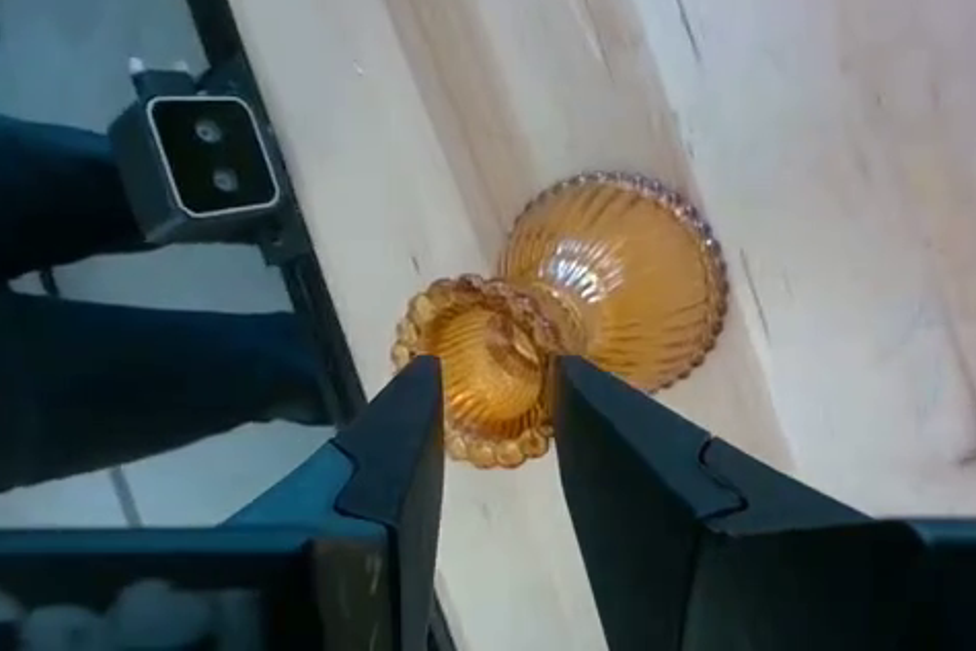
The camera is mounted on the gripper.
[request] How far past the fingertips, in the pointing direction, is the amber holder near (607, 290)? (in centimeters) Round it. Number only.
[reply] 6
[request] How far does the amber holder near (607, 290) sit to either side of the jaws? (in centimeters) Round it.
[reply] right by 3
